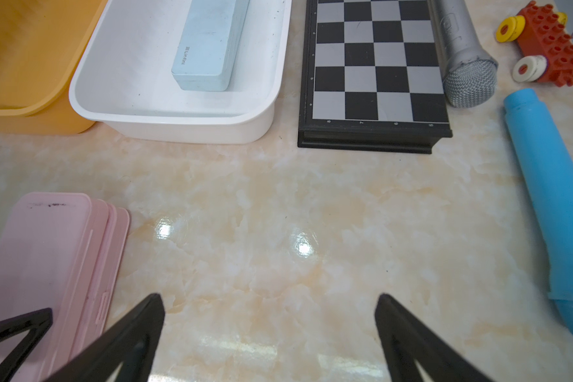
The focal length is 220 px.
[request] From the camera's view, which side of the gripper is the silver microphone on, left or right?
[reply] Right.
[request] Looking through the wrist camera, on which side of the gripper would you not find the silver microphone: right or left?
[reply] Left.
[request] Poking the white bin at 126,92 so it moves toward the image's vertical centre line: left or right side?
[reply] Left.
